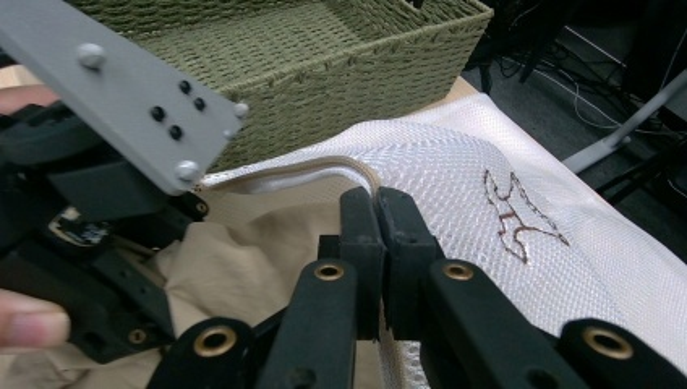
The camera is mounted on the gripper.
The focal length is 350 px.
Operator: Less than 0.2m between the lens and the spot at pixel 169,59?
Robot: no
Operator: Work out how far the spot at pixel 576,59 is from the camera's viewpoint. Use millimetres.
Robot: 1853mm
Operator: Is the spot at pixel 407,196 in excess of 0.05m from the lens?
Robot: yes
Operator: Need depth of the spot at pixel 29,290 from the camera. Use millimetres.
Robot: 121mm
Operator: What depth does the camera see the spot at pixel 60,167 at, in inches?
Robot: 4.2in
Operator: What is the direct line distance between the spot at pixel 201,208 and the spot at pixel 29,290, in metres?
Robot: 0.077m
